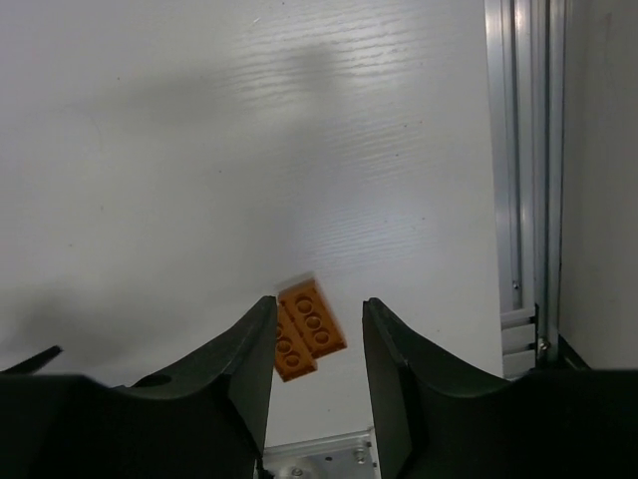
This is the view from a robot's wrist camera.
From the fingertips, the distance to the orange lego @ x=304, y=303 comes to 160 mm.
